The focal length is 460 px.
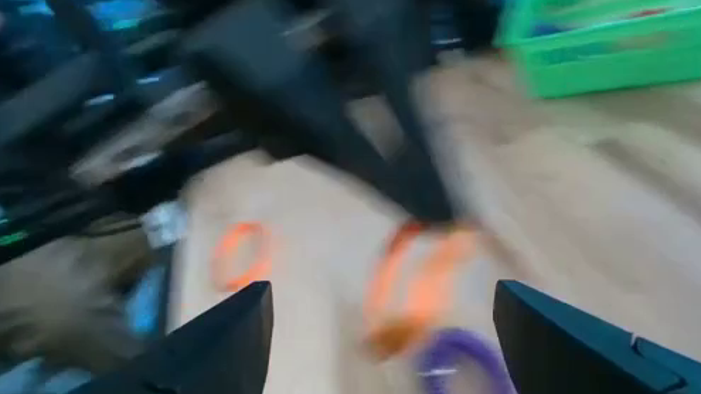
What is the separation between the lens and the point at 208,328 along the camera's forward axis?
0.253 ft

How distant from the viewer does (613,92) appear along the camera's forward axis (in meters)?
0.352

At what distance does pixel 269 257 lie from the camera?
0.345 meters

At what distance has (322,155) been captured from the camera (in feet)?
0.395

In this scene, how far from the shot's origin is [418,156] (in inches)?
4.44

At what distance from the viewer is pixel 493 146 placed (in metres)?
0.354

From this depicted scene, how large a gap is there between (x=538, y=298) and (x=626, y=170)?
23.9cm

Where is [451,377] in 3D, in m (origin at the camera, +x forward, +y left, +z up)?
(0.222, -0.049, -0.089)

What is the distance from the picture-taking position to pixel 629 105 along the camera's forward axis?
13.15 inches

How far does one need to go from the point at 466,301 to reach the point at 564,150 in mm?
141

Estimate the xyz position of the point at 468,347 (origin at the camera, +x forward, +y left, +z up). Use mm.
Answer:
(226, -59, -75)

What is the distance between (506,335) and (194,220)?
374 mm

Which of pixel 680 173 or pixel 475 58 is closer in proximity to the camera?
pixel 680 173

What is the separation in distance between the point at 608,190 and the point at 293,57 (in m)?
0.235

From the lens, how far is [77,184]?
0.144 m

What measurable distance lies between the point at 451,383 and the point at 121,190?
6.70 inches

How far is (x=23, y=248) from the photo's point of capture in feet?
1.636

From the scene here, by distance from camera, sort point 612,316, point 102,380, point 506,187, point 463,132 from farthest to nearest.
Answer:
point 463,132 → point 506,187 → point 612,316 → point 102,380

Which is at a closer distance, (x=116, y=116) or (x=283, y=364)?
(x=116, y=116)

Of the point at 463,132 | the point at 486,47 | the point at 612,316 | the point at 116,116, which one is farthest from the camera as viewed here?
the point at 486,47

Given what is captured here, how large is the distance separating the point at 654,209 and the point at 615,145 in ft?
0.216

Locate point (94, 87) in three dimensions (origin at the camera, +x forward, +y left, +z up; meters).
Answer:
(0.132, 0.073, 0.031)

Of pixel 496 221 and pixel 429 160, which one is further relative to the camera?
pixel 496 221
